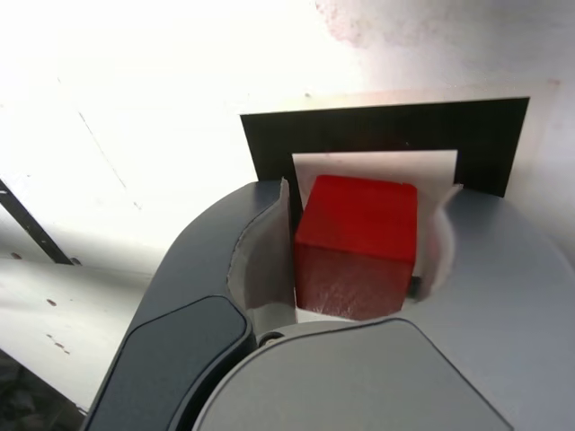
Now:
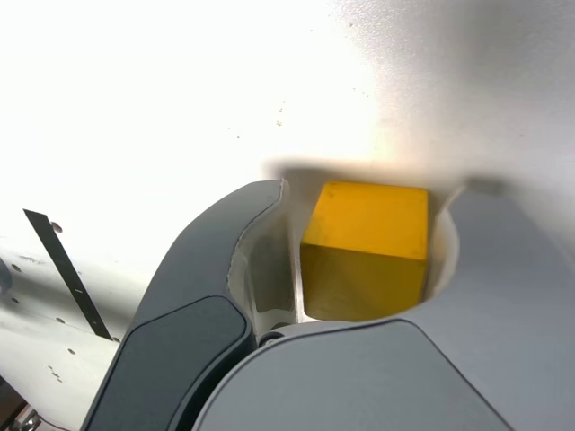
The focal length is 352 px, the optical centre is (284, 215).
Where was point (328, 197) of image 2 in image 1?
moved
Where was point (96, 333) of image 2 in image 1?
[54, 260]
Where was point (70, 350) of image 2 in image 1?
[50, 301]
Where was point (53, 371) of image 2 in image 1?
[54, 340]
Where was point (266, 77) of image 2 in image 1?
out of view
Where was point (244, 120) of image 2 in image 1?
out of view
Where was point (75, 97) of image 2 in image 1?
out of view
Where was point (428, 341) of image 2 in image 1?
on the gripper
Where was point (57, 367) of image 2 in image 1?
[54, 333]
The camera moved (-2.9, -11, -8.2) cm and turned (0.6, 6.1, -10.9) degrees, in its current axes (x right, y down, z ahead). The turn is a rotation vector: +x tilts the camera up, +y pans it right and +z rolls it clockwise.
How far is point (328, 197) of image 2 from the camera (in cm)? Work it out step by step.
Match in image 1: it moved, so can't triangulate
Depth ≈ 13.2 cm
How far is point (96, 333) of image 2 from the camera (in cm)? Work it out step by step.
Match in image 1: (54, 260)
Lens distortion: small
Without the rotation = (54, 260) rotated by (-0.6, -6.1, 10.9) degrees = (-9, 216)
Shift in y = 216 - 333 = -117 px
Pixels from centre = 216 - 215 = 1 px
Depth = (focal length * move down - pixels from centre * move ahead) / shift = (352 * (-11) - 1 * (-8.2)) / (-117) = (-3872 - (-8.2)) / (-117) = -3863.8 / (-117) = 33.0 cm
